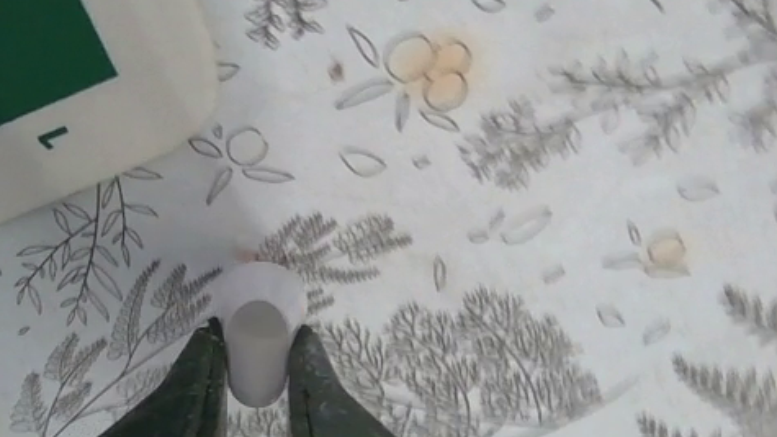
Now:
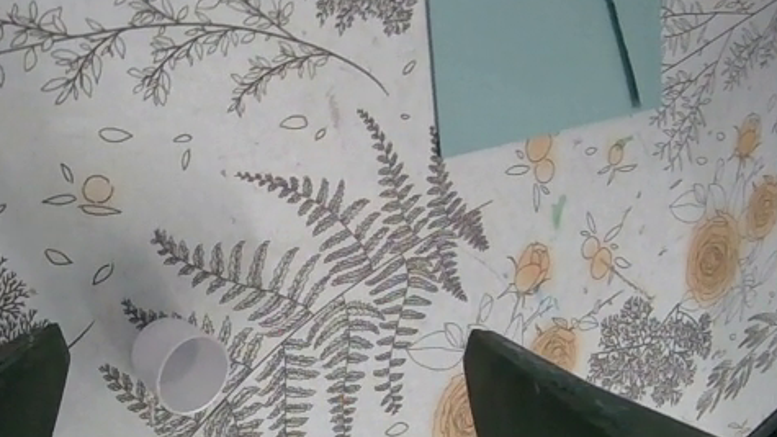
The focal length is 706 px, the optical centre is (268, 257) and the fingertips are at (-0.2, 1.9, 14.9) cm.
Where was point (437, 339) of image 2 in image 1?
out of view
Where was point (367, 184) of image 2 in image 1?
out of view
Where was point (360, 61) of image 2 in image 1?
out of view
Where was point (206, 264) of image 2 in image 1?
out of view
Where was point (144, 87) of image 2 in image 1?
[746, 133]
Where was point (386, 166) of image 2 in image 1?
out of view
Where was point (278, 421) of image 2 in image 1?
out of view
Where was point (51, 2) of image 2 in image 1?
[645, 50]
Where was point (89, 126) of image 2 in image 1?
[668, 185]
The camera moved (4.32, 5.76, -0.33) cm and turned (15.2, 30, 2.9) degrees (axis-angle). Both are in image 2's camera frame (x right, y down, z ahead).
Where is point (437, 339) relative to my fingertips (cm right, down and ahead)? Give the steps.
Match in image 1: out of view, so can't triangulate
Depth ~ 23.9 cm
Right of the camera = (x - centre x) * depth / focal length = (437 - 268) * 23.9 / 706 = 5.7 cm
Down from the camera = (y - centre y) * depth / focal length = (339 - 257) * 23.9 / 706 = 2.8 cm
Offset = (right, down, depth) - fingertips = (5.7, 2.8, 23.9) - (-0.2, 1.9, 14.9) = (5.9, 0.9, 9.0) cm
Between the fingers? no
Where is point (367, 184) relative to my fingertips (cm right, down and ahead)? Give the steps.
Match in image 1: out of view, so can't triangulate
Depth ~ 21.4 cm
Right of the camera = (x - centre x) * depth / focal length = (367 - 268) * 21.4 / 706 = 3.0 cm
Down from the camera = (y - centre y) * depth / focal length = (184 - 257) * 21.4 / 706 = -2.2 cm
Offset = (right, down, depth) - fingertips = (3.0, -2.2, 21.4) - (-0.2, 1.9, 14.9) = (3.2, -4.1, 6.5) cm
Between the fingers? no
